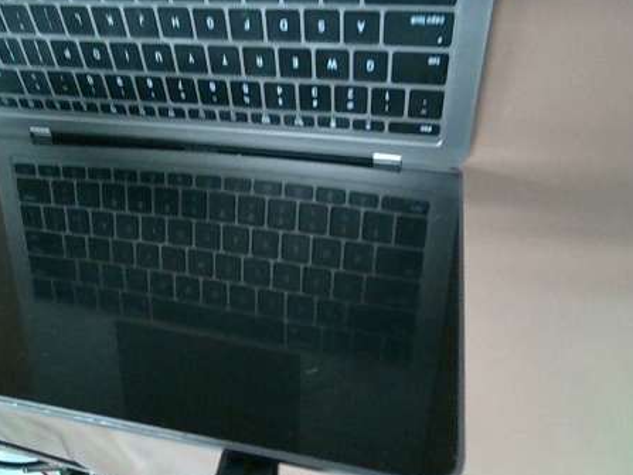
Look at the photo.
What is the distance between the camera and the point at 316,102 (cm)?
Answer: Roughly 28.8 centimetres.
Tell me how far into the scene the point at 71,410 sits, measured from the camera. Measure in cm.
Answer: Roughly 14.2 centimetres.
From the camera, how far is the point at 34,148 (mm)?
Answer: Roughly 328 millimetres.
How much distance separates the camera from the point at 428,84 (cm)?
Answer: Roughly 27.0 centimetres.
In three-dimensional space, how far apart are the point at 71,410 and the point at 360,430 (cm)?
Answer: Roughly 7.7 centimetres.
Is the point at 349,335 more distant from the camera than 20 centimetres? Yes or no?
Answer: No.
